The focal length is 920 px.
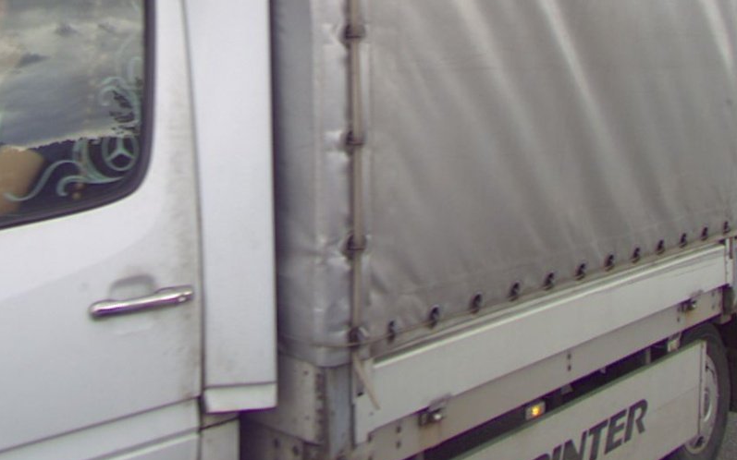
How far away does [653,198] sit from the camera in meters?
3.25

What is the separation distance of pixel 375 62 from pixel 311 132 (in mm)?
287

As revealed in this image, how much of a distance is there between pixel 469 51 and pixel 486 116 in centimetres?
27

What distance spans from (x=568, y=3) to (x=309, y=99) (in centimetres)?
89

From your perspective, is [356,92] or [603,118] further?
[603,118]

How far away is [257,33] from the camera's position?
6.76 ft

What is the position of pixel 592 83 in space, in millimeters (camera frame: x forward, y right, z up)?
(2752, 621, 404)

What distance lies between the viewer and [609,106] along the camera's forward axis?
287cm

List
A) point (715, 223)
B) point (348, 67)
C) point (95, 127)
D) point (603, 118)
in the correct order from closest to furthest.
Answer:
1. point (95, 127)
2. point (348, 67)
3. point (603, 118)
4. point (715, 223)

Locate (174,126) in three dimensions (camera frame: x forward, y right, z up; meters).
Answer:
(2.09, -0.44, 0.23)

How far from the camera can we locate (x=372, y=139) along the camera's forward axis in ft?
7.03

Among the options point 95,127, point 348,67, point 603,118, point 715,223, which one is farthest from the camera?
point 715,223

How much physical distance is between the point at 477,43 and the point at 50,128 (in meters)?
1.02

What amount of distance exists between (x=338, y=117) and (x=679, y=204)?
5.28ft

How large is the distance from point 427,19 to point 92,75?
798 millimetres

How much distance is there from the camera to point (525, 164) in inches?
100.0

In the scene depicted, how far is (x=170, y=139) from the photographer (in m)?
2.14

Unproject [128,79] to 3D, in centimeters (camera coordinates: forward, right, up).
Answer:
(221, -59, 35)

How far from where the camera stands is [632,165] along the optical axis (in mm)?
3076

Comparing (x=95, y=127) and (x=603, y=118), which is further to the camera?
(x=603, y=118)

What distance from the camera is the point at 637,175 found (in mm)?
3145

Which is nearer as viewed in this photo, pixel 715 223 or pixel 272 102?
pixel 272 102

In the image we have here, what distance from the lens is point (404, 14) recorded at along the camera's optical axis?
2031mm
